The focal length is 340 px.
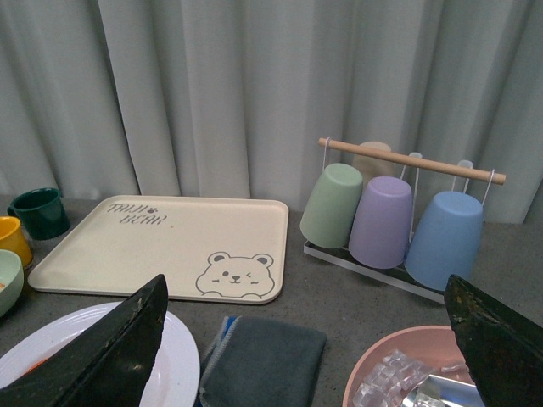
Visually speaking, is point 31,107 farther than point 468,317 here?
Yes

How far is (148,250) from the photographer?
572mm

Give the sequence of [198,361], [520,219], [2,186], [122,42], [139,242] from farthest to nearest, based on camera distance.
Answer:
[2,186]
[520,219]
[139,242]
[122,42]
[198,361]

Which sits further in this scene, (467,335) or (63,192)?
(63,192)

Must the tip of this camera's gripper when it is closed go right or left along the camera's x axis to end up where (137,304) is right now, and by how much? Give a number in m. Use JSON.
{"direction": "left", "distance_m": 0.041}

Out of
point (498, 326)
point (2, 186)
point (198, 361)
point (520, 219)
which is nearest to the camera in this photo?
point (498, 326)

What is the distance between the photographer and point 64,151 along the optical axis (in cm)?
69.3

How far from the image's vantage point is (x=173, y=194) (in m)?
0.711

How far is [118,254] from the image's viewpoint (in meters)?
0.563

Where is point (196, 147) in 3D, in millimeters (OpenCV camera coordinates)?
(-139, -110, 623)

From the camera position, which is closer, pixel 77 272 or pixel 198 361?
pixel 198 361

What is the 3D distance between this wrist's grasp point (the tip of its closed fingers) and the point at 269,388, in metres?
0.294

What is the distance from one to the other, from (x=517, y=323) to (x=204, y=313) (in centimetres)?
42.2

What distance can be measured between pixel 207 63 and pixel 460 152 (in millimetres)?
455

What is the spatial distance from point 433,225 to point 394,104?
25.5cm

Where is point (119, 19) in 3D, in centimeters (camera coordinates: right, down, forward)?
(-23.1, -28.5, 50.7)

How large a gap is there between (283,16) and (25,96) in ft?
1.656

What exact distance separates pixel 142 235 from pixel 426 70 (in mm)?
569

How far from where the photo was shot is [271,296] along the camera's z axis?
0.470 meters

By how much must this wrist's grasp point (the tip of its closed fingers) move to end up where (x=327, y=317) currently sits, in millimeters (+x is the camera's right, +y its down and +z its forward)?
(66, 123, 346)

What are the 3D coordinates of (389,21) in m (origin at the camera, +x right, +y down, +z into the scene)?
(0.179, -0.283, 0.509)

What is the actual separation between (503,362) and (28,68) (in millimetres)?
782

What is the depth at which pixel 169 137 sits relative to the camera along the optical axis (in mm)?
644

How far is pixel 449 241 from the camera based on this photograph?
0.385 meters

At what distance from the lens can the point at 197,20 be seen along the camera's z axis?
498 mm

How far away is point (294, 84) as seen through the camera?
55.2 centimetres

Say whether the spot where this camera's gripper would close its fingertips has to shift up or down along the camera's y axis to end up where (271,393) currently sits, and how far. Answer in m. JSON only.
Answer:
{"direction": "down", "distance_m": 0.166}
